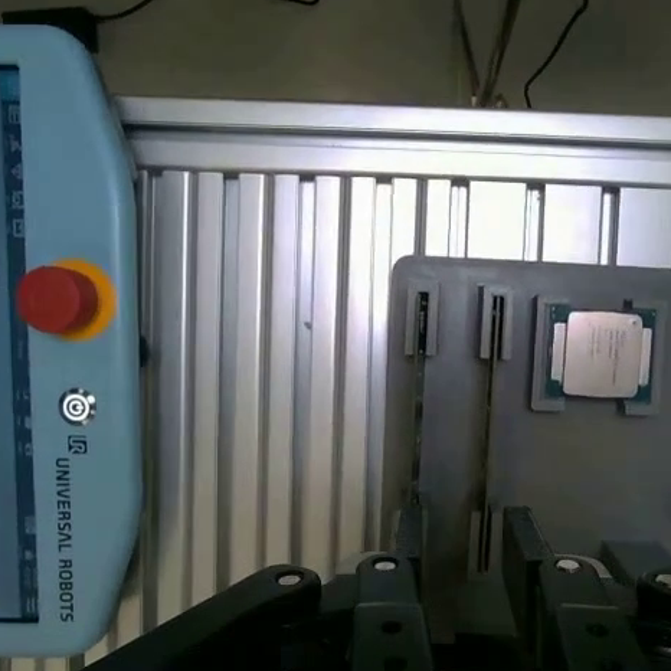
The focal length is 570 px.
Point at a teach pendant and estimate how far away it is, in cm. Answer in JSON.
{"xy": [29, 330], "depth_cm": 25.8}
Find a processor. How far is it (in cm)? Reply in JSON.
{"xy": [601, 356], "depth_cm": 27.9}
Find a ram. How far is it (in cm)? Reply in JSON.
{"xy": [490, 432], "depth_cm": 29.0}
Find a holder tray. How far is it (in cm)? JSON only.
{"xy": [592, 490], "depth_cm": 29.6}
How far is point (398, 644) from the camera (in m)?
0.08
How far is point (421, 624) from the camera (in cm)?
8.6
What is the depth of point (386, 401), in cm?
29.8
